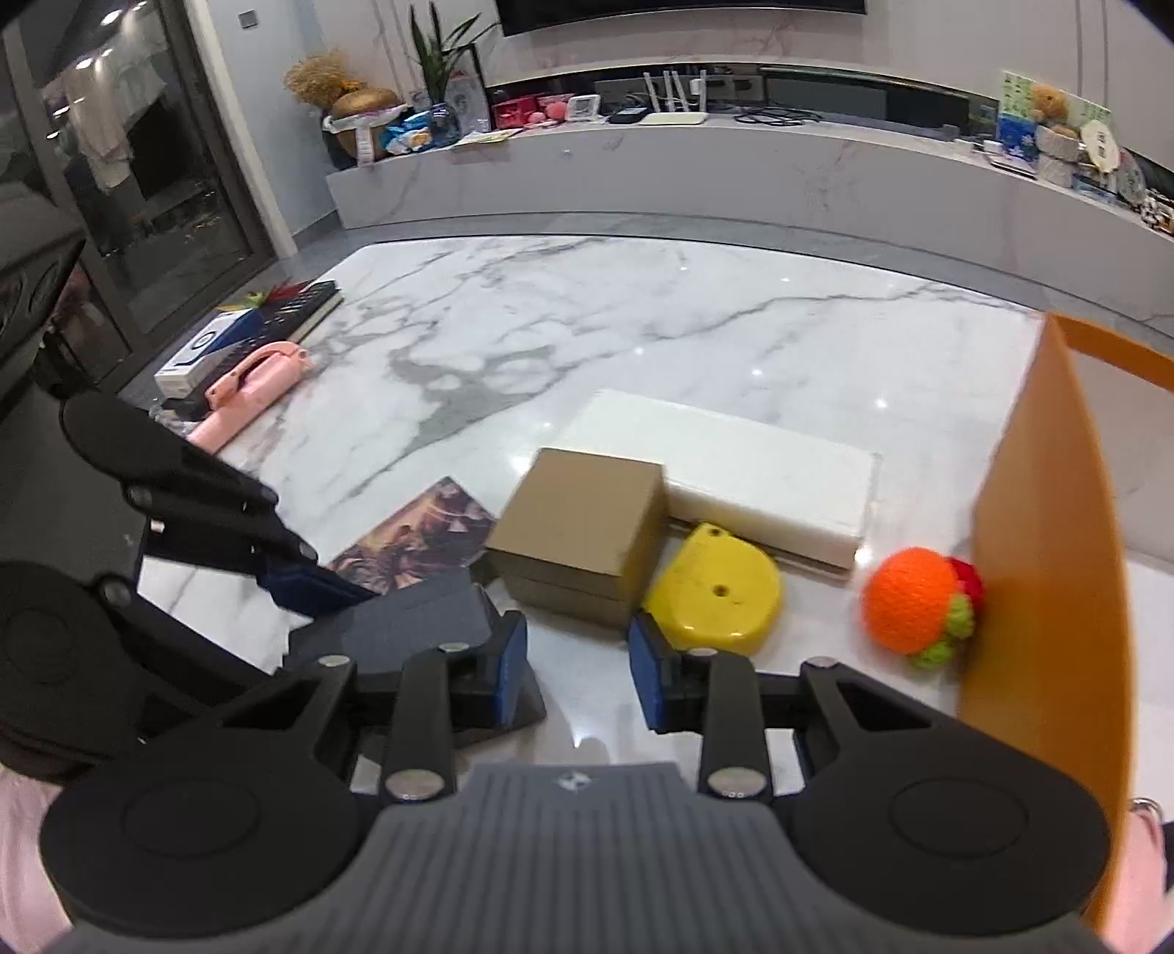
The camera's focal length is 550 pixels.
Determine the physical width of the small box at (577,541).
1. 2.6 inches 2. 5.0 inches
1
Give the depth of the small box at (577,541) relative to the camera.
1. 8.2 inches 2. 17.0 inches 3. 4.0 inches 4. 1.9 inches
1
